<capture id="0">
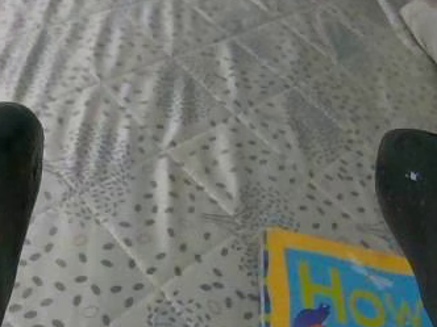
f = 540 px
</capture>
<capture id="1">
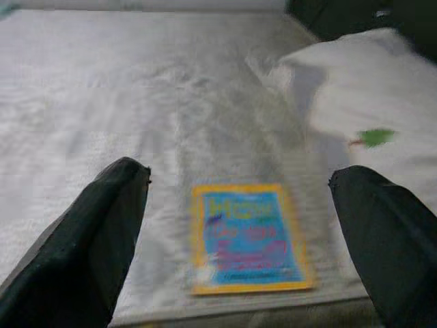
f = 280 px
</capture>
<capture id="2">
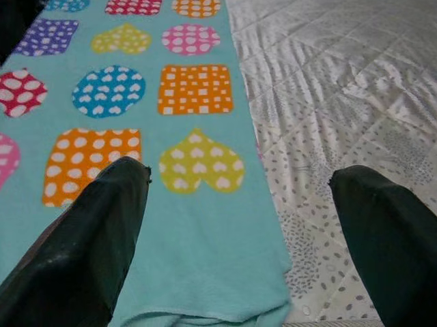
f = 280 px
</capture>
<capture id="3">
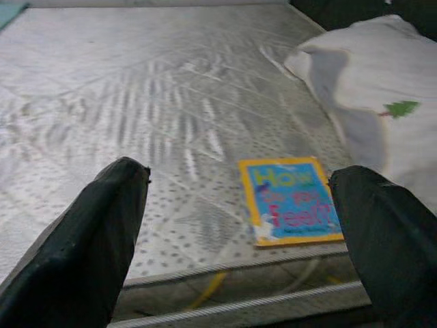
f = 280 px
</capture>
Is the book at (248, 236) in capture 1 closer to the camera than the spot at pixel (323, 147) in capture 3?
yes
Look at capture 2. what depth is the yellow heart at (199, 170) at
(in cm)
approx. 41.9 cm
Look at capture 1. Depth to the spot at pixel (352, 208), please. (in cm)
approx. 8.9 cm
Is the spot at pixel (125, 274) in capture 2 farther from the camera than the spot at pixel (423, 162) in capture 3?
no
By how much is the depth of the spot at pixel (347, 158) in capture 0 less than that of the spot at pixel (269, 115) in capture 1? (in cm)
13.6 cm
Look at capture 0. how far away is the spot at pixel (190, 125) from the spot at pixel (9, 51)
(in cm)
approx. 19.5 cm
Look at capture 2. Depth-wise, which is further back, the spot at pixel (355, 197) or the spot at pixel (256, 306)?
the spot at pixel (256, 306)
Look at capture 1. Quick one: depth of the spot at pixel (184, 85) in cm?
approx. 79.1 cm
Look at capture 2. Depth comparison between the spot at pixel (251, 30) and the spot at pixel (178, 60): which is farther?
the spot at pixel (251, 30)
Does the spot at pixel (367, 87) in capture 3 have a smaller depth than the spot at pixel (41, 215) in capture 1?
no
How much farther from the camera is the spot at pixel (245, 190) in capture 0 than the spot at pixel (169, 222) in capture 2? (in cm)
12.9 cm
